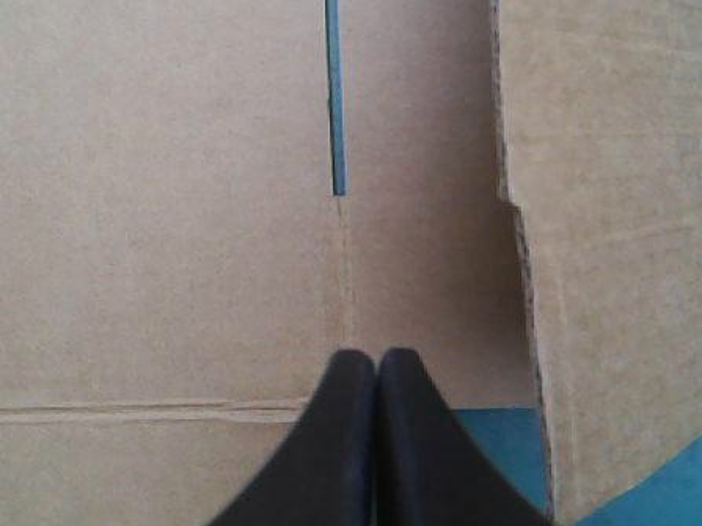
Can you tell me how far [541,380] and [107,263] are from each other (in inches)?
5.36

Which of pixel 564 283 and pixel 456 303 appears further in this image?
pixel 456 303

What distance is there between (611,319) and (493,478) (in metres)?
0.08

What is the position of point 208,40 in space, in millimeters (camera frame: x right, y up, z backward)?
(-40, 63, -215)

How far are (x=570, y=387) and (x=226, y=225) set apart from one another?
0.11m

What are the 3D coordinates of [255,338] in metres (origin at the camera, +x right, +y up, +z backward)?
(-0.027, -0.021, -0.224)

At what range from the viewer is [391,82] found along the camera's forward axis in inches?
8.34

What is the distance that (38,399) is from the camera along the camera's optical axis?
0.759 ft

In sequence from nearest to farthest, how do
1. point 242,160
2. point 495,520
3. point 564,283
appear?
point 495,520 < point 564,283 < point 242,160

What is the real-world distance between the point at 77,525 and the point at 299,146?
127 millimetres

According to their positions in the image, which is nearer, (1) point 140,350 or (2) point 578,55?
(2) point 578,55

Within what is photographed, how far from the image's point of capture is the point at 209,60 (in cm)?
21.5

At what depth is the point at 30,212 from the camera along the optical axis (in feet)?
0.74

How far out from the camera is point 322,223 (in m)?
0.22

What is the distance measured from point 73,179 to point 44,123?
0.02 metres

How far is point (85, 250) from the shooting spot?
0.23 m

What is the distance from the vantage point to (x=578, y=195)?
145 mm

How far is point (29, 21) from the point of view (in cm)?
21.8

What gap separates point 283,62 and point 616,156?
0.10 m

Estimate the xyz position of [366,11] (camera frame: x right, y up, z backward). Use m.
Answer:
(0.004, 0.069, -0.210)

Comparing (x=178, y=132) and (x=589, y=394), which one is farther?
(x=178, y=132)

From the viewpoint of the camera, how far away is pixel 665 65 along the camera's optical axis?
0.17m

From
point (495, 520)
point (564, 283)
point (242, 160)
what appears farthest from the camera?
point (242, 160)
